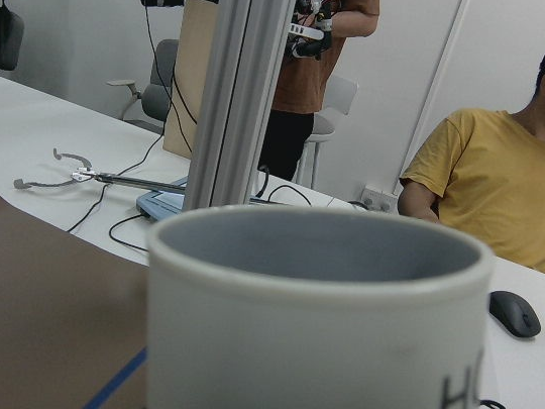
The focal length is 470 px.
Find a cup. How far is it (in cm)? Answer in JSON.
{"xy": [285, 307], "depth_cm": 9.0}
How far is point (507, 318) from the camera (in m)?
0.804
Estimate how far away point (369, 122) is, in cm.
232.8
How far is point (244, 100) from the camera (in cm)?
42.7
